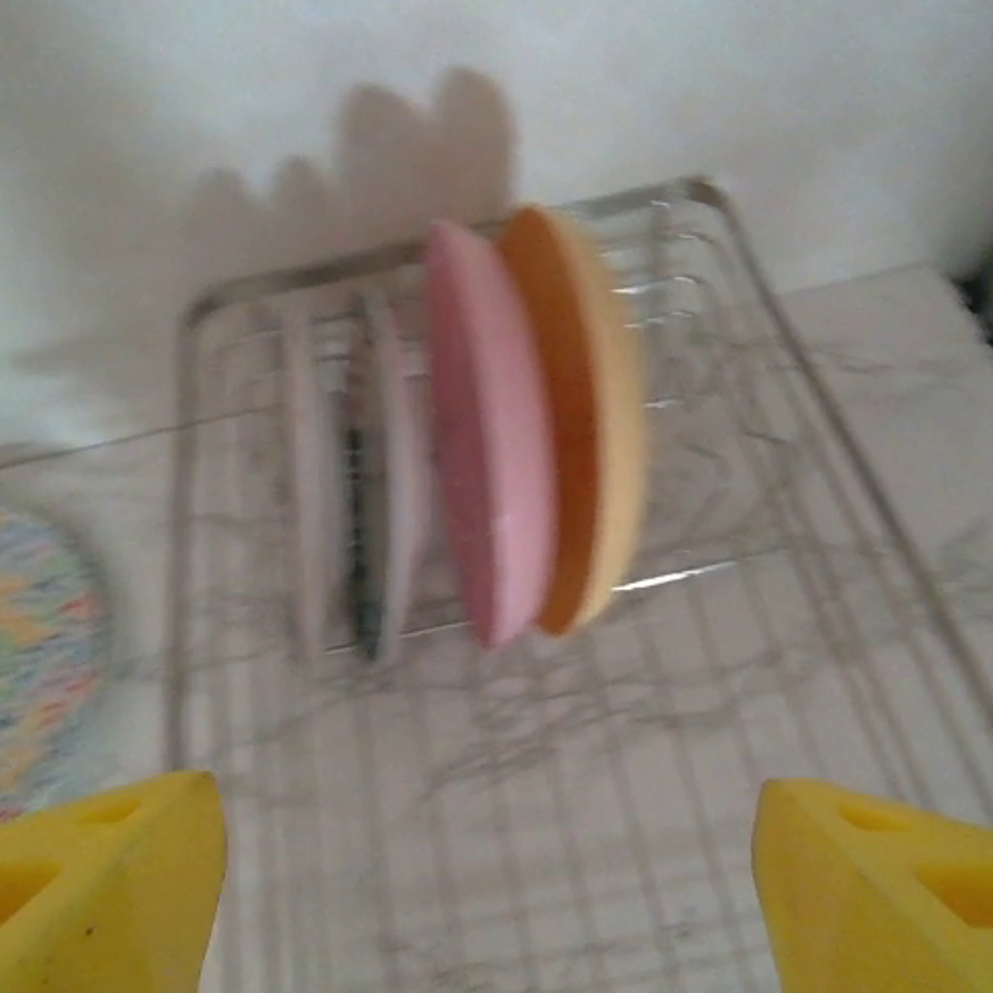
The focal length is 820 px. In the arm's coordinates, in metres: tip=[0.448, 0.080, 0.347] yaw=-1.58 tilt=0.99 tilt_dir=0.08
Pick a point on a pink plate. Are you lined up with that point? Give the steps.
Pink plate: pixel (491, 404)
Spot straight below the gripper: (584, 956)
Gap right in the image ≈ -0.017 m
Gap up in the image ≈ 0.161 m
Image right, in the arm's axes = (cos(yaw), sin(yaw)) = (cos(-1.58), sin(-1.58)) = (-0.009, -1.000)
Image up, in the arm's axes = (-sin(yaw), cos(yaw)) = (1.000, -0.009)
Move = gap right × image right + gap up × image up = -0.017 × (-0.009, -1.000) + 0.161 × (1.000, -0.009) = (0.161, 0.016) m
Goal = tip + move = (0.448, 0.080) + (0.161, 0.016) = (0.609, 0.096) m
Distance to move = √(0.161² + 0.016²) = 0.162 m
Lined up (within 0.02 m)? 0.162 ≥ 0.02, so no
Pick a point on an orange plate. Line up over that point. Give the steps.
Orange plate: pixel (578, 315)
Spot straight below the gripper: (584, 956)
Gap right in the image ≈ 0.015 m
Gap up in the image ≈ 0.195 m
Image right, in the arm's axes = (cos(yaw), sin(yaw)) = (cos(-1.58), sin(-1.58)) = (-0.009, -1.000)
Image up, in the arm's axes = (-sin(yaw), cos(yaw)) = (1.000, -0.009)
Move = gap right × image right + gap up × image up = 0.015 × (-0.009, -1.000) + 0.195 × (1.000, -0.009) = (0.195, -0.017) m
Goal = tip + move = (0.448, 0.080) + (0.195, -0.017) = (0.643, 0.063) m
Distance to move = √(0.195² + (-0.017)²) = 0.196 m
Lined up to begin with (within 0.02 m)? 0.196 ≥ 0.02, so no
